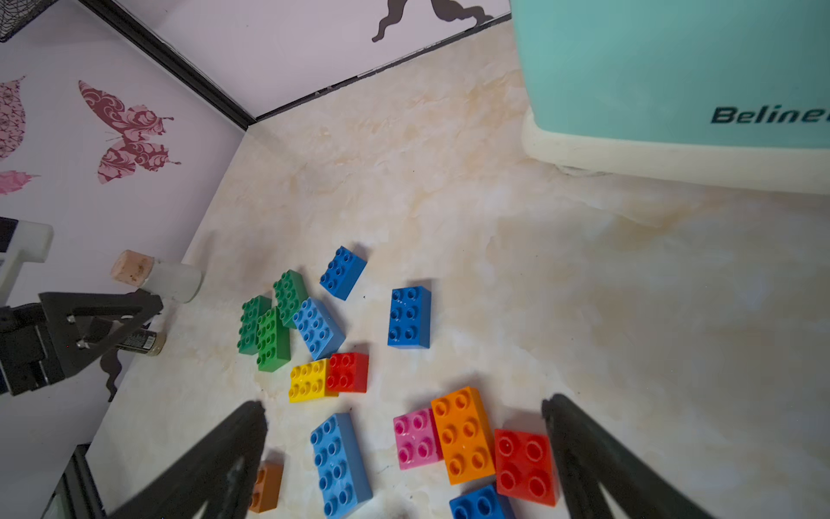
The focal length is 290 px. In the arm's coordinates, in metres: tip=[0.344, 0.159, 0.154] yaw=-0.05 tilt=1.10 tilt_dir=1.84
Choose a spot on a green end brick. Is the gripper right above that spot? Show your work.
Green end brick: at (289, 289)
Going straight down, the gripper lands at: (508, 431)
Error right in the picture ≈ -0.248 m
Error up in the picture ≈ 0.148 m
Picture right, in the arm's axes = (cos(yaw), sin(yaw)) = (cos(-0.05), sin(-0.05)) = (0.999, -0.050)
Picture up, in the arm's axes = (-sin(yaw), cos(yaw)) = (0.050, 0.999)
Move = error right · picture right + error up · picture up = -0.248 · (0.999, -0.050) + 0.148 · (0.050, 0.999) = (-0.240, 0.160) m
Goal = tip + move = (0.344, 0.159) + (-0.240, 0.160) = (0.104, 0.319) m
Distance to move = √((-0.240)² + 0.160²) = 0.288 m
Lined up (within 0.02 m)? 0.288 ≥ 0.02, so no
